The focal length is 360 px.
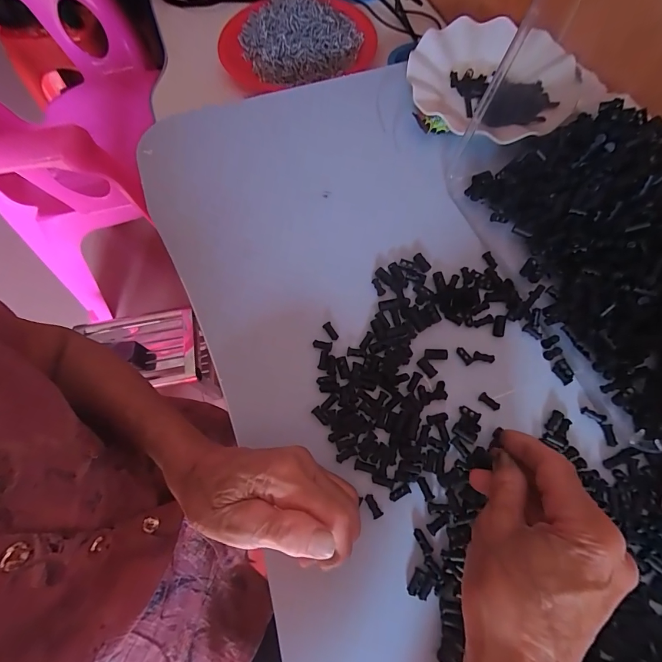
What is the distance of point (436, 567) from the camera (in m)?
0.24

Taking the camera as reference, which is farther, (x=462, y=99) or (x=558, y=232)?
(x=462, y=99)

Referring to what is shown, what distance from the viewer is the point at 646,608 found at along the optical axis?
0.23 metres

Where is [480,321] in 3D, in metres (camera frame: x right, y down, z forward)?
(0.132, -0.008, 0.314)

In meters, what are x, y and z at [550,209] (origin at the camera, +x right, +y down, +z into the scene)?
(0.204, -0.112, 0.329)

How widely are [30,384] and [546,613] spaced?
0.991 ft

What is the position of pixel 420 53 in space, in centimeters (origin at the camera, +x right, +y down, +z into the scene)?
(10.4, -32.2, 41.3)

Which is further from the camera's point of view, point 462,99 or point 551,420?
point 462,99

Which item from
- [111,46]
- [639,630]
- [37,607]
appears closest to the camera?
[37,607]

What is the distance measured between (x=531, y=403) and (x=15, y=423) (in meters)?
0.36

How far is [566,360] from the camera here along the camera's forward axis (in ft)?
0.97

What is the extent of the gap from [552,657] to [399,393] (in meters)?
0.17

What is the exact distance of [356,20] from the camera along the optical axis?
57.3cm

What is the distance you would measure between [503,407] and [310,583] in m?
0.20

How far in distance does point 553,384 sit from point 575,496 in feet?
0.43

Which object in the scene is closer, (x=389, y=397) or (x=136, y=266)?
(x=389, y=397)

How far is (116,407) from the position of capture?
0.29 meters

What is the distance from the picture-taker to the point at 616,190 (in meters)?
0.31

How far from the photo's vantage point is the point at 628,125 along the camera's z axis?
310mm

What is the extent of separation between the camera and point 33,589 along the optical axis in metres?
0.19

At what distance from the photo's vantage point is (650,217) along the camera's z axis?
0.991 ft

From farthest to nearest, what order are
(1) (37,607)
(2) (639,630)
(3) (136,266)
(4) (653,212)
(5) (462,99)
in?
1. (3) (136,266)
2. (5) (462,99)
3. (4) (653,212)
4. (2) (639,630)
5. (1) (37,607)

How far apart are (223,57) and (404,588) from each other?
68.4 centimetres
